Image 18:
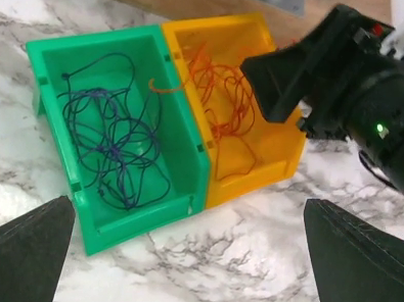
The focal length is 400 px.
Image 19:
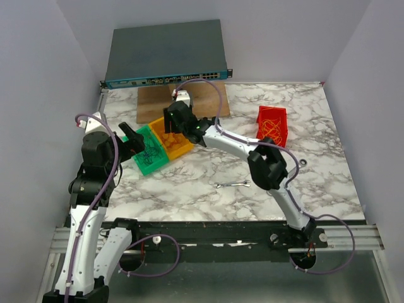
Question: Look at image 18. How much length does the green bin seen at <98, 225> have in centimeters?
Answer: About 18.0 cm.

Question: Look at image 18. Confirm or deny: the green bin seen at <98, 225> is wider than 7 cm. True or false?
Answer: True

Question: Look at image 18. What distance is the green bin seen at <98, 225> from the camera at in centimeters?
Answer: The camera is 34.6 cm from the green bin seen at <98, 225>.

